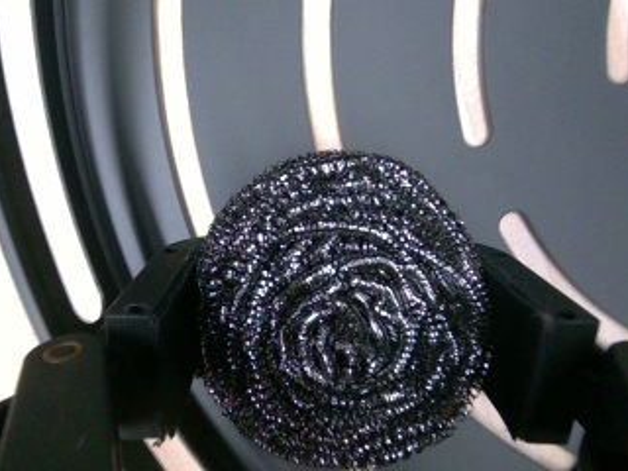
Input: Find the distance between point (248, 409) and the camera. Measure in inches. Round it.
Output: I'd say 3 inches.
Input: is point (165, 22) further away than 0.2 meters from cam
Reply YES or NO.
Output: NO
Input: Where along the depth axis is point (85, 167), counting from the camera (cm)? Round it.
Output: Somewhere near 12 centimeters.
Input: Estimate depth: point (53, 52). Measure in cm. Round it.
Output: That's 11 centimeters.
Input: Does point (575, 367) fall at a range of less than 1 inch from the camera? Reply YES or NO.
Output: NO
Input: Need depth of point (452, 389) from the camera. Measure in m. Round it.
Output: Approximately 0.07 meters.
